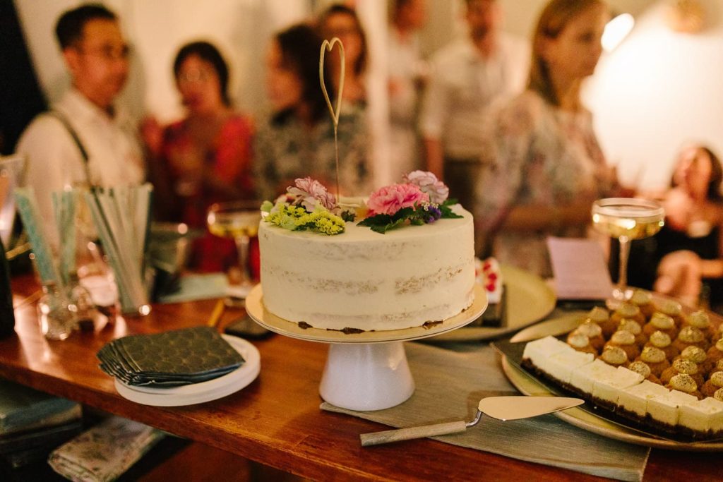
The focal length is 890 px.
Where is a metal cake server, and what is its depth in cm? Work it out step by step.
Position in the image: (483, 407)
Edge pixels: (361, 442), (582, 400)
Size in pixels = √((582 - 361)² + (442 - 400)²) = 225 px
Real size ≈ 22.3 cm
Depth = focal length × real size / size in pixels = 890 × 22.3 / 225 = 88.2 cm
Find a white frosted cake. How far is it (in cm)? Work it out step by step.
Position in the image: (368, 274)
Edge pixels: (262, 279), (473, 269)
Size in pixels = √((473 - 262)² + (279 - 269)²) = 211 px
Real size ≈ 21.1 cm
Depth = focal length × real size / size in pixels = 890 × 21.1 / 211 = 89.0 cm
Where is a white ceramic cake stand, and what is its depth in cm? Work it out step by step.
Position in the image: (363, 354)
Edge pixels: (248, 312), (474, 320)
Size in pixels = √((474 - 248)² + (320 - 312)²) = 226 px
Real size ≈ 23.5 cm
Depth = focal length × real size / size in pixels = 890 × 23.5 / 226 = 92.5 cm
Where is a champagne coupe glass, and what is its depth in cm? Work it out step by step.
Position in the image: (237, 231)
Edge pixels: (232, 201), (244, 297)
Size in pixels = √((244 - 232)² + (297 - 201)²) = 97 px
Real size ≈ 14.3 cm
Depth = focal length × real size / size in pixels = 890 × 14.3 / 97 = 131.2 cm
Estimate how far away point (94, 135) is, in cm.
179.9
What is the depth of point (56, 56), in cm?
175.0
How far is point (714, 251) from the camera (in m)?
1.726
